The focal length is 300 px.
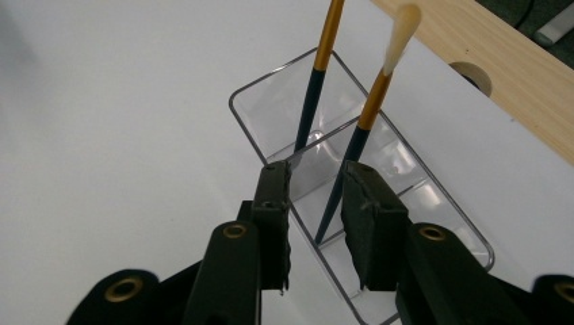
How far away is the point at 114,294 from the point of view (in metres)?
0.06

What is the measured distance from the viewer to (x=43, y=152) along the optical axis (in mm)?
266

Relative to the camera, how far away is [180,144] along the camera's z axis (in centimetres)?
25.5

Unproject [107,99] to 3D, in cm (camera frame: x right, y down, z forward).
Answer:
(-17.0, -6.0, 27.8)

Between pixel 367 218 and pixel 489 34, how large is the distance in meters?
0.33

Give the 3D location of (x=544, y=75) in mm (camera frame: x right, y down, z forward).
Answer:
(254, -86, 287)

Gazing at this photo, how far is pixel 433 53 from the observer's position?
0.896ft

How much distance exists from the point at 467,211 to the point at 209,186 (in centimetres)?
20.4

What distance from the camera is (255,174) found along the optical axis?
0.24 metres

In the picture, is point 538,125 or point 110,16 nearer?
point 538,125

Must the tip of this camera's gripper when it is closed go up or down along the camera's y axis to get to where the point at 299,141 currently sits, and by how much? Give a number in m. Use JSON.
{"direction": "up", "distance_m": 0.020}

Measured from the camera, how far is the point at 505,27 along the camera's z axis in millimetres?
307

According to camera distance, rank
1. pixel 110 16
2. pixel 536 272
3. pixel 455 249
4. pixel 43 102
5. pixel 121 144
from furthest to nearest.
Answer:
pixel 110 16 → pixel 43 102 → pixel 121 144 → pixel 536 272 → pixel 455 249

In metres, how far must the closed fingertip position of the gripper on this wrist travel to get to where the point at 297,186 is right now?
0.11

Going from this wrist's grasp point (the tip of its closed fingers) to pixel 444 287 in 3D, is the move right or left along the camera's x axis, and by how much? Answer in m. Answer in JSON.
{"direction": "right", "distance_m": 0.020}

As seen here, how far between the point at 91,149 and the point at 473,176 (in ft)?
1.07

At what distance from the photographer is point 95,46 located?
0.30 m

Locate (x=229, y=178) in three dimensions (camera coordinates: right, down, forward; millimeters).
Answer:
(-47, 13, 242)

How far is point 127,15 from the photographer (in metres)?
0.31

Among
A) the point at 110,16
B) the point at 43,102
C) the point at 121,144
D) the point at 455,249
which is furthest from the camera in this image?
the point at 110,16

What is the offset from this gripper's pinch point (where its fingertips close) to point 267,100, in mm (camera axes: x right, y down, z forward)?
(-20, -42, 58)

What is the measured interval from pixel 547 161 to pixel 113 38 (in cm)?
41.4

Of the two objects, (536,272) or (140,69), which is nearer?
(536,272)

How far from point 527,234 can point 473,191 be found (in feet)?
0.15

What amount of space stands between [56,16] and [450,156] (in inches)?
16.64

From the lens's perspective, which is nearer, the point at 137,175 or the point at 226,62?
the point at 137,175

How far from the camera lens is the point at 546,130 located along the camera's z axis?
270mm
